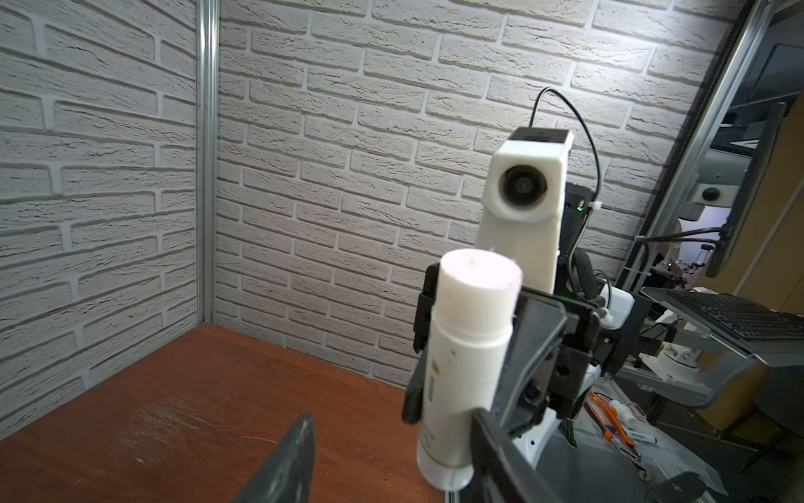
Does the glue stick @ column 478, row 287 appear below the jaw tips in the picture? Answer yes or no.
no
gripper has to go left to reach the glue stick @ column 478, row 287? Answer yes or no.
no
